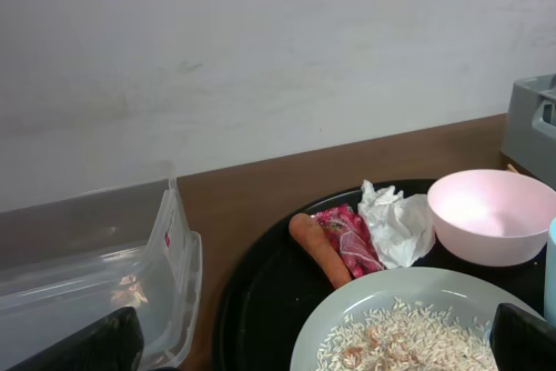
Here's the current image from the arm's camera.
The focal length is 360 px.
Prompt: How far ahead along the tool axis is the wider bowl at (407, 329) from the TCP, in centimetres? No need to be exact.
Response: 14 centimetres

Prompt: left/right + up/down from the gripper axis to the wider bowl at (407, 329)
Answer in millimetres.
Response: Right by 69 millimetres; down by 145 millimetres

